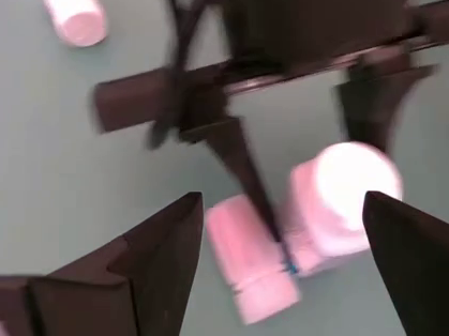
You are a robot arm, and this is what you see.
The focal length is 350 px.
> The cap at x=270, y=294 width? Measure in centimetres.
I'd put it at 1.9 centimetres.
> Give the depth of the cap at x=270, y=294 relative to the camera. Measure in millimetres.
Its depth is about 172 millimetres.
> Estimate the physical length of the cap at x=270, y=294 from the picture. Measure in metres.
0.031 metres, roughly.
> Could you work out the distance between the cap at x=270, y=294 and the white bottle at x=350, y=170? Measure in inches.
Around 2.9 inches, point to point.
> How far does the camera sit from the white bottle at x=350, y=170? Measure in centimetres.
Roughly 15.3 centimetres from the viewpoint.
